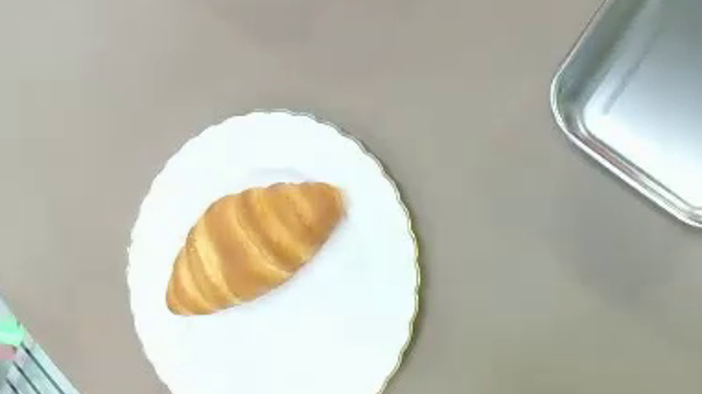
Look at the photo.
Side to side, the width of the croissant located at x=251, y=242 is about 6.5 centimeters.
